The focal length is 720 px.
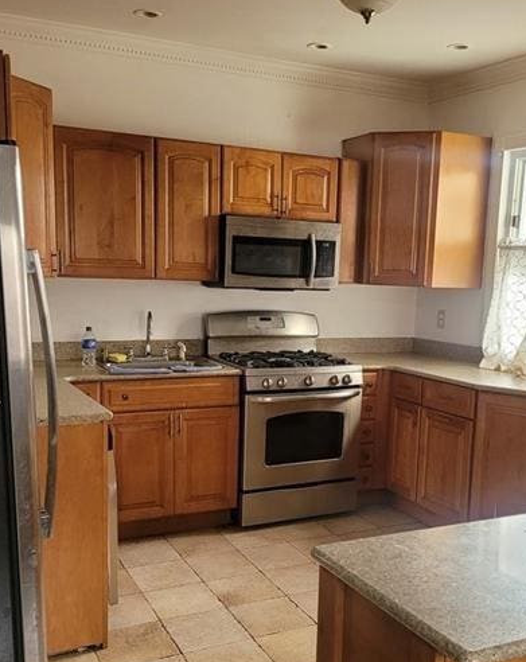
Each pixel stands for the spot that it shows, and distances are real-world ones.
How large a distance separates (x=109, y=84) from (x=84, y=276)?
1099 millimetres

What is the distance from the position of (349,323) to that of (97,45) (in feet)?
7.37

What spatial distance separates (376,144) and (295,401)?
5.41ft

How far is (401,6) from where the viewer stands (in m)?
3.34

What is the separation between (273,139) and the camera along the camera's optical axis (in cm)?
454

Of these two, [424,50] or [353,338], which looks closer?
[424,50]

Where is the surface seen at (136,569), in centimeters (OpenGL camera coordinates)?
(-61, -116, -348)

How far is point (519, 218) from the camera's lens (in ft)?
14.0

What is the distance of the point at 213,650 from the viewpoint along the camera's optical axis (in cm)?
274

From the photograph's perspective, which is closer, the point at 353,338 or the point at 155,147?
the point at 155,147

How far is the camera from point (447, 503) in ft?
13.0

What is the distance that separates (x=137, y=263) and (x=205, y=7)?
4.24 ft

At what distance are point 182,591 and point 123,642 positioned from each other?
49 centimetres

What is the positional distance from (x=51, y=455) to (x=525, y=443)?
8.05 ft

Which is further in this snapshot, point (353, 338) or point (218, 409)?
point (353, 338)

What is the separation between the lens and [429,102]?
4.96 meters

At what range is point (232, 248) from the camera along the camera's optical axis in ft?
13.4

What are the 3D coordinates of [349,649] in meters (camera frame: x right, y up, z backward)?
(0.16, -0.57, -1.27)

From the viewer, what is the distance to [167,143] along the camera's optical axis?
3965mm

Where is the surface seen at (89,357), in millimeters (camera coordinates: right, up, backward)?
(-950, -148, -4032)

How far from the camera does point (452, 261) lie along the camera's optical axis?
436 centimetres
